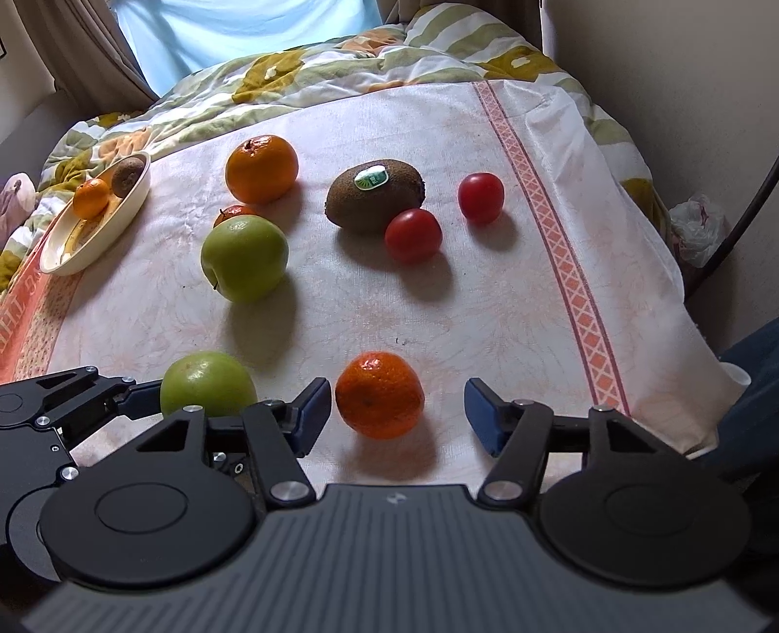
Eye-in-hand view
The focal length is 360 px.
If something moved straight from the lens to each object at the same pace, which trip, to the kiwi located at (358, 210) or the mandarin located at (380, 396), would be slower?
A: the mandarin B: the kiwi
B
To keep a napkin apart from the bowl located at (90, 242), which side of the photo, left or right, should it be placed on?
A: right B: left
A
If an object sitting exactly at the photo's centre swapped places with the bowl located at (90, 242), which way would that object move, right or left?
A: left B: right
A
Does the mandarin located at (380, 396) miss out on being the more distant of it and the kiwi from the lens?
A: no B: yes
B
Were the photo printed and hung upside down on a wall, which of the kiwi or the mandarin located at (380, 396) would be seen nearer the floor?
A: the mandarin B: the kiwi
B
